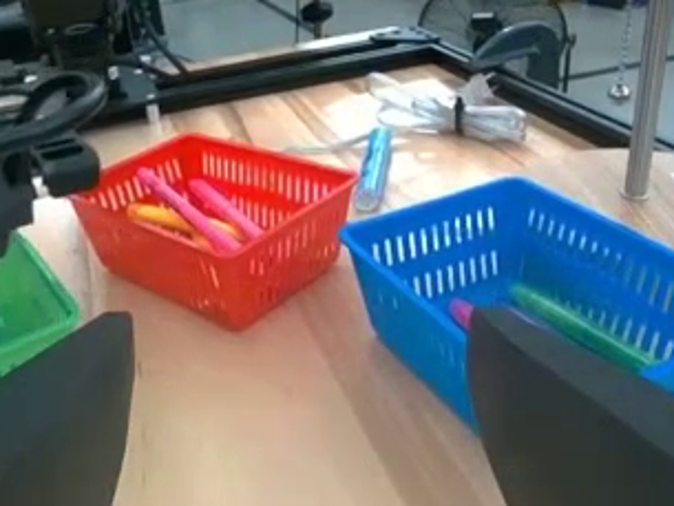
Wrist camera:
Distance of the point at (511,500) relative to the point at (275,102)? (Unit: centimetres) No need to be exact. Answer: Roughly 66 centimetres
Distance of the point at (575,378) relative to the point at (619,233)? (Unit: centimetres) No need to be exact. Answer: Roughly 29 centimetres
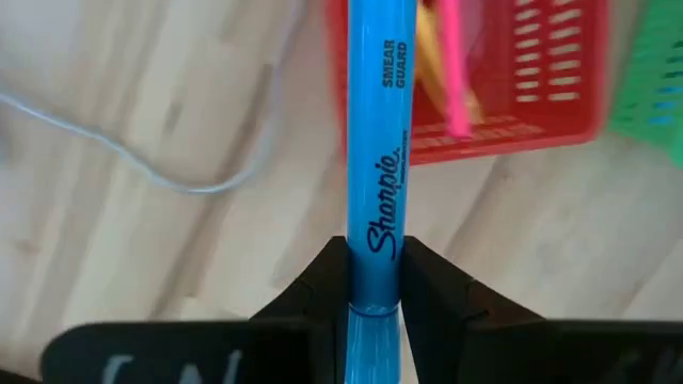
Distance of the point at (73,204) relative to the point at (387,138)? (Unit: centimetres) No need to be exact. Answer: Roughly 21 centimetres
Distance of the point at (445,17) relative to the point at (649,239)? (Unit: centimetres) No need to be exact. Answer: Roughly 20 centimetres
